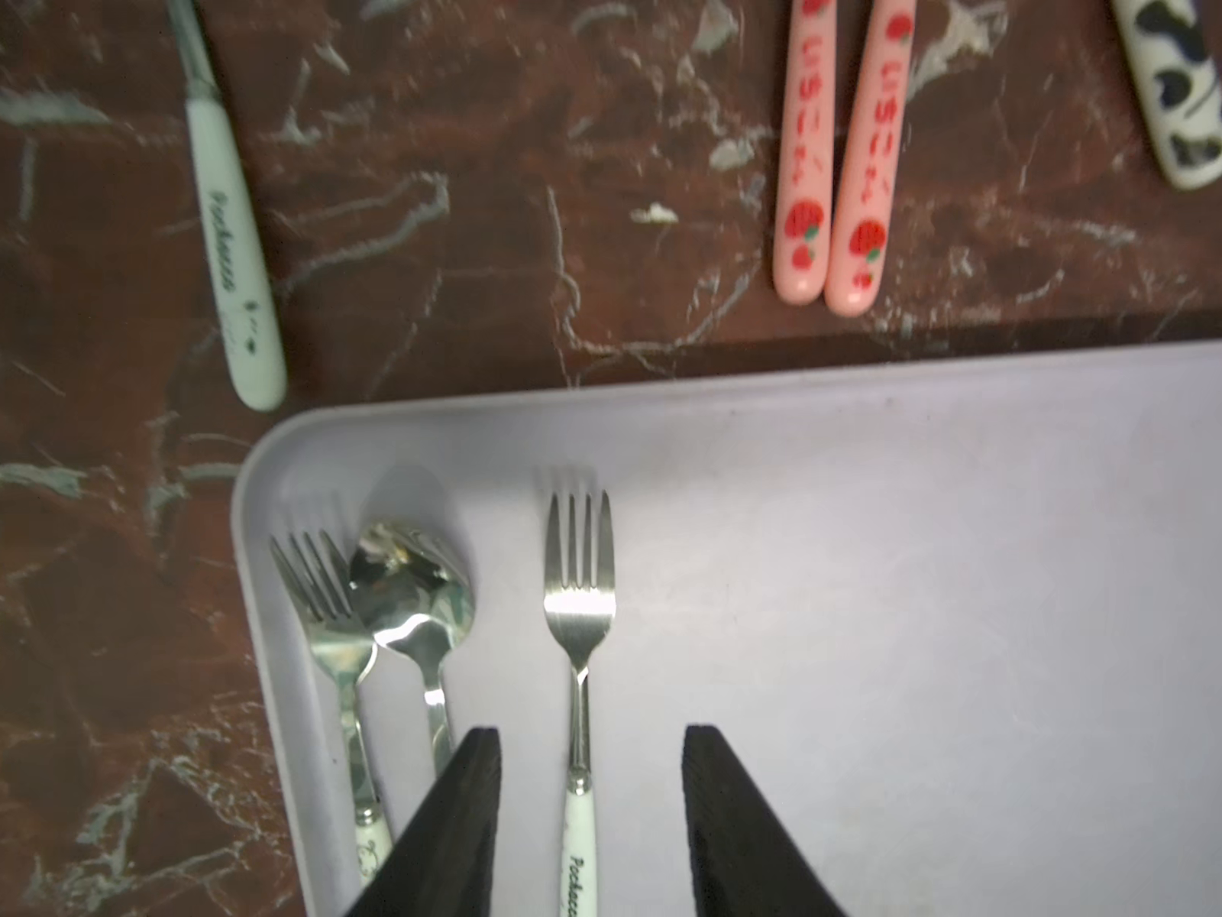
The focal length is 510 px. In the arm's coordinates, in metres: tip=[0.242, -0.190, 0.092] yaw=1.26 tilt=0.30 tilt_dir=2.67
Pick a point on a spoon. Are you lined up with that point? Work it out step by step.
Spoon: at (410, 597)
Where the gripper would land: (578, 576)
Offset right in the image ≈ -0.052 m
Offset up in the image ≈ 0.000 m
Image right, in the arm's axes = (cos(yaw), sin(yaw)) = (cos(1.26), sin(1.26)) = (0.306, 0.952)
Image up, in the arm's axes = (-sin(yaw), cos(yaw)) = (-0.952, 0.306)
Move = offset right × image right + offset up × image up = -0.052 × (0.306, 0.952) + 0.000 × (-0.952, 0.306) = (-0.016, -0.050) m
New position = tip + move = (0.242, -0.190) + (-0.016, -0.050) = (0.226, -0.240) m
Length of the move = √((-0.016)² + (-0.050)²) = 0.052 m
Lined up (within 0.02 m)? 0.052 ≥ 0.02, so no
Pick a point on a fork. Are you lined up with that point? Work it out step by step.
Fork: at (578, 594)
Where the gripper would land: (578, 576)
Offset right in the image ≈ 0.000 m
Offset up in the image ≈ -0.005 m
Image right, in the arm's axes = (cos(yaw), sin(yaw)) = (cos(1.26), sin(1.26)) = (0.306, 0.952)
Image up, in the arm's axes = (-sin(yaw), cos(yaw)) = (-0.952, 0.306)
Move = offset right × image right + offset up × image up = 0.000 × (0.306, 0.952) + (-0.005) × (-0.952, 0.306) = (0.005, -0.002) m
New position = tip + move = (0.242, -0.190) + (0.005, -0.002) = (0.247, -0.192) m
Length of the move = √(0.005² + (-0.002)²) = 0.005 m
Lined up (within 0.02 m)? 0.005 < 0.02, so yes
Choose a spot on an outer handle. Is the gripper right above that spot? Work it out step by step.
Outer handle: at (874, 141)
Where the gripper would land: (578, 576)
Offset right in the image ≈ 0.082 m
Offset up in the image ≈ 0.123 m
Image right, in the arm's axes = (cos(yaw), sin(yaw)) = (cos(1.26), sin(1.26)) = (0.306, 0.952)
Image up, in the arm's axes = (-sin(yaw), cos(yaw)) = (-0.952, 0.306)
Move = offset right × image right + offset up × image up = 0.082 × (0.306, 0.952) + 0.123 × (-0.952, 0.306) = (-0.092, 0.116) m
New position = tip + move = (0.242, -0.190) + (-0.092, 0.116) = (0.150, -0.074) m
Length of the move = √((-0.092)² + 0.116²) = 0.148 m
Lined up (within 0.02 m)? 0.148 ≥ 0.02, so no
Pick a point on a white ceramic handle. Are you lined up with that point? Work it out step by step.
White ceramic handle: at (231, 240)
Where the gripper would land: (578, 576)
Offset right in the image ≈ -0.096 m
Offset up in the image ≈ 0.097 m
Image right, in the arm's axes = (cos(yaw), sin(yaw)) = (cos(1.26), sin(1.26)) = (0.306, 0.952)
Image up, in the arm's axes = (-sin(yaw), cos(yaw)) = (-0.952, 0.306)
Move = offset right × image right + offset up × image up = -0.096 × (0.306, 0.952) + 0.097 × (-0.952, 0.306) = (-0.122, -0.062) m
New position = tip + move = (0.242, -0.190) + (-0.122, -0.062) = (0.120, -0.252) m
Length of the move = √((-0.122)² + (-0.062)²) = 0.137 m
Lined up (within 0.02 m)? 0.137 ≥ 0.02, so no
